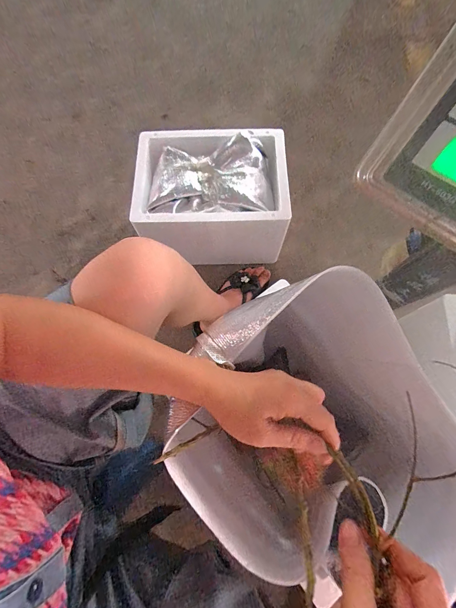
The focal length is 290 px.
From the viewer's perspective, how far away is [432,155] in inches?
7.83

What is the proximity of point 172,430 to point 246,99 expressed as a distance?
47.01 inches

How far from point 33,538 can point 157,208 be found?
1.879 feet

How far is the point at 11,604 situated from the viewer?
182 millimetres

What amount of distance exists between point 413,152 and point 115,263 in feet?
0.973

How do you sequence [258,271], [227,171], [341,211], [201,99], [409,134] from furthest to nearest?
[201,99] → [341,211] → [258,271] → [227,171] → [409,134]

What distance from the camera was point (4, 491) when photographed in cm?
21.7

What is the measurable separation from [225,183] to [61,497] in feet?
2.032

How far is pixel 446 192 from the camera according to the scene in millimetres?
200

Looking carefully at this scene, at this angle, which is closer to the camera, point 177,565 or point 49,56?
point 177,565

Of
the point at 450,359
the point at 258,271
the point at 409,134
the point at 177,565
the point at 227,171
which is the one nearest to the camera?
the point at 409,134

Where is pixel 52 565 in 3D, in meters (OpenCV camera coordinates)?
(-0.133, 0.198, 0.219)

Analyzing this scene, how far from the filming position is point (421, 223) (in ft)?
0.701

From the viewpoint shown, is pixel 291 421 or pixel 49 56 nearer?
pixel 291 421

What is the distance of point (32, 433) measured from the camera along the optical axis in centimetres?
34.5

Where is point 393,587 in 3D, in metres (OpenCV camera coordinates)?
(0.111, 0.190, 0.194)

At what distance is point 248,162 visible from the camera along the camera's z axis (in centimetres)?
67.3

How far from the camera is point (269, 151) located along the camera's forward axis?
724 millimetres

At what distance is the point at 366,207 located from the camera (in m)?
0.895

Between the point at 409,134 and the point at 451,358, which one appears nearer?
the point at 409,134

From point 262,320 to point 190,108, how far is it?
1.092m

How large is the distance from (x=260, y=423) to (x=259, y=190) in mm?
571

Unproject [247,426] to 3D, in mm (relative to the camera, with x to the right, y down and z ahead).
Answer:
(18, 113, 267)
